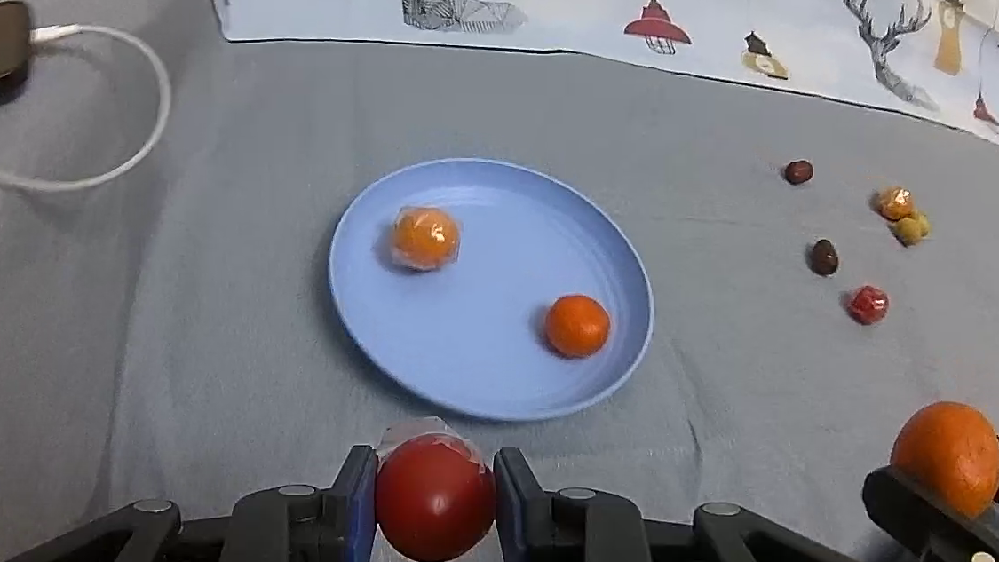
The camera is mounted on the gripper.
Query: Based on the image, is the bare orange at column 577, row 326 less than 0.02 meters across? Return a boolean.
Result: False
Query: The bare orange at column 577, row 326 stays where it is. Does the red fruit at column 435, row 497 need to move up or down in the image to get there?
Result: Up.
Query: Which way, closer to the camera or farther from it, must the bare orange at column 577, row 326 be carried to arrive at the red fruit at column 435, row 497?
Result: Closer.
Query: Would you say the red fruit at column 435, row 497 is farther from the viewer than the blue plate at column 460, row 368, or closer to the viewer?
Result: Closer.
